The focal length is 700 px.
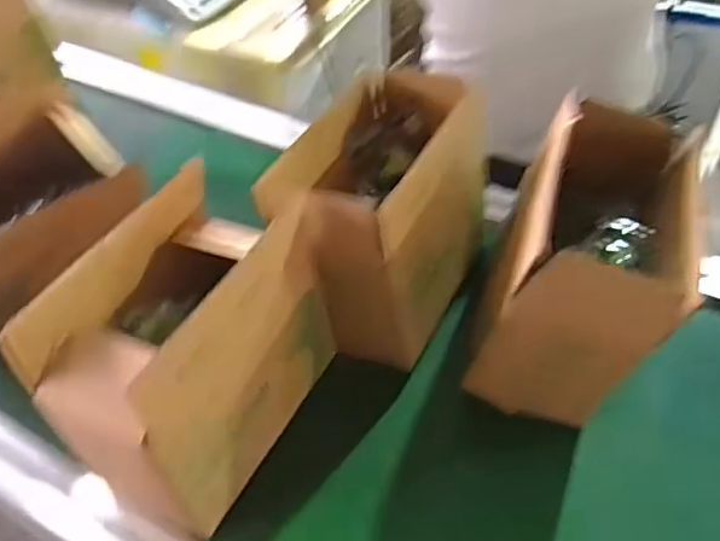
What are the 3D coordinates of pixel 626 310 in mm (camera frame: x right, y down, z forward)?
(170, 26, 447)

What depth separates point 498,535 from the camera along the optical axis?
66.7cm

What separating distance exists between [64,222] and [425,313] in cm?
29.3

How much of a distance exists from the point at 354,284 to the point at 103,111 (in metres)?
0.548

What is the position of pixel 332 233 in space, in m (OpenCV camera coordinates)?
(-0.019, -0.025, 0.483)

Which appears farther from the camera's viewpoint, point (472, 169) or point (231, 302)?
point (472, 169)

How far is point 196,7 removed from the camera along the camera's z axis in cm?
108.8

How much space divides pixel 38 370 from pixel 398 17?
1106mm

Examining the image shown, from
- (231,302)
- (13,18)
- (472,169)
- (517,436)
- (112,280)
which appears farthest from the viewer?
(13,18)

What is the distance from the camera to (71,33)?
127.2 cm

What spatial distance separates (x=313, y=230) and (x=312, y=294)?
59 mm

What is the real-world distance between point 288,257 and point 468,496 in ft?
1.135

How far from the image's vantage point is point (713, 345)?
0.647 m

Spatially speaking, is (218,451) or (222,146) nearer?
(218,451)

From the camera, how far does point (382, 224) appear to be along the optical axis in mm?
469

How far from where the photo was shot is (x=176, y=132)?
90.0 cm

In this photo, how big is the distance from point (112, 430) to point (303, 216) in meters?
0.187

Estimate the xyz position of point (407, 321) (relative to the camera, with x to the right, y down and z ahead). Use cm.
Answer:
(3.6, 3.9, 53.3)

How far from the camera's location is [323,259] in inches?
19.77

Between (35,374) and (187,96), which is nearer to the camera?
(35,374)

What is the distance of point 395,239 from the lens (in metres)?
0.482

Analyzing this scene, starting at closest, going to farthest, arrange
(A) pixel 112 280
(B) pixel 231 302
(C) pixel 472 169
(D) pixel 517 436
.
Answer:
1. (B) pixel 231 302
2. (A) pixel 112 280
3. (C) pixel 472 169
4. (D) pixel 517 436

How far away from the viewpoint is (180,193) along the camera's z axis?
20.21 inches
